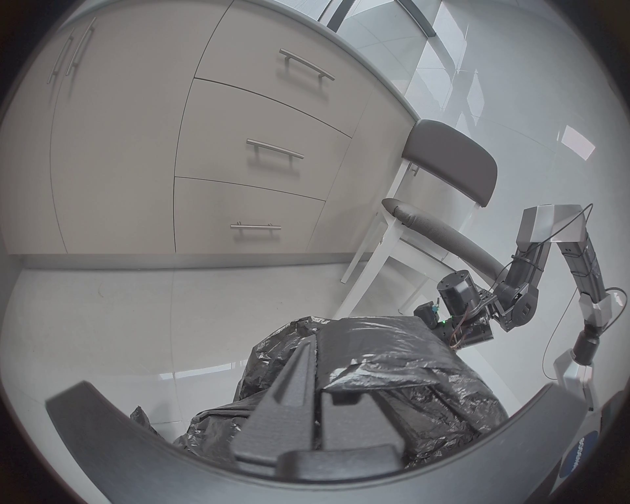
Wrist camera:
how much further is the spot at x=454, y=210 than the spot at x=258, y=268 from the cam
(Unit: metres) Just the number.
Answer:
0.174
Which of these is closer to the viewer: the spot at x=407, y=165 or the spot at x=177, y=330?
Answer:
spot at x=177, y=330
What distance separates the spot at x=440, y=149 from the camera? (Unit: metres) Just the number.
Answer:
0.455
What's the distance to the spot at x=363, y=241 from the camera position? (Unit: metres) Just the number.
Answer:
0.704
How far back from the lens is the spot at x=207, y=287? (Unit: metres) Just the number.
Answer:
0.492
